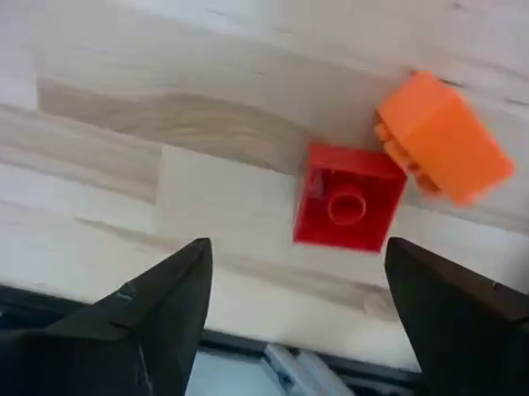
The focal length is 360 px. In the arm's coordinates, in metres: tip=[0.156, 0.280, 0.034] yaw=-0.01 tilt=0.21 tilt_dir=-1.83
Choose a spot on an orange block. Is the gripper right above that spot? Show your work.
Orange block: pixel (433, 135)
Where the gripper would land: (306, 213)
Offset right in the picture ≈ 0.035 m
Offset up in the picture ≈ 0.034 m
Picture right, in the arm's axes = (cos(yaw), sin(yaw)) = (cos(-0.01), sin(-0.01)) = (1.000, -0.010)
Picture up, in the arm's axes = (-sin(yaw), cos(yaw)) = (0.010, 1.000)
Move = offset right × picture right + offset up × picture up = 0.035 × (1.000, -0.010) + 0.034 × (0.010, 1.000) = (0.035, 0.034) m
New position = tip + move = (0.156, 0.280) + (0.035, 0.034) = (0.191, 0.314) m
Distance to move = √(0.035² + 0.034²) = 0.049 m
Lined up (within 0.02 m)? 0.049 ≥ 0.02, so no
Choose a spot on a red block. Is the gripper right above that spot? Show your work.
Red block: pixel (355, 179)
Where the gripper would land: (306, 213)
Offset right in the picture ≈ 0.016 m
Offset up in the picture ≈ 0.014 m
Picture right, in the arm's axes = (cos(yaw), sin(yaw)) = (cos(-0.01), sin(-0.01)) = (1.000, -0.010)
Picture up, in the arm's axes = (-sin(yaw), cos(yaw)) = (0.010, 1.000)
Move = offset right × picture right + offset up × picture up = 0.016 × (1.000, -0.010) + 0.014 × (0.010, 1.000) = (0.016, 0.014) m
New position = tip + move = (0.156, 0.280) + (0.016, 0.014) = (0.172, 0.294) m
Distance to move = √(0.016² + 0.014²) = 0.021 m
Lined up (within 0.02 m)? 0.021 ≥ 0.02, so no
